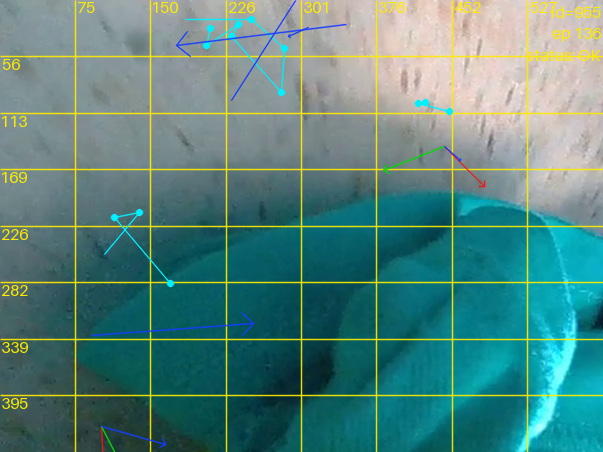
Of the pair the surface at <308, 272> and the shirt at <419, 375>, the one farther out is the surface at <308, 272>.
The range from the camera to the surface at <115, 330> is 3 in.
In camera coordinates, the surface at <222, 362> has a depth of 3 in.
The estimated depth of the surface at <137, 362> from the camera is 3 in.
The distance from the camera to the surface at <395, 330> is 3 in.
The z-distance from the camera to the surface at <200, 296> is 3 in.
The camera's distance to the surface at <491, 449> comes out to 3 in.
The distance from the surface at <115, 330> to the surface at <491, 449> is 2 in.
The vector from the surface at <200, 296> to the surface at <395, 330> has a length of 1 in.
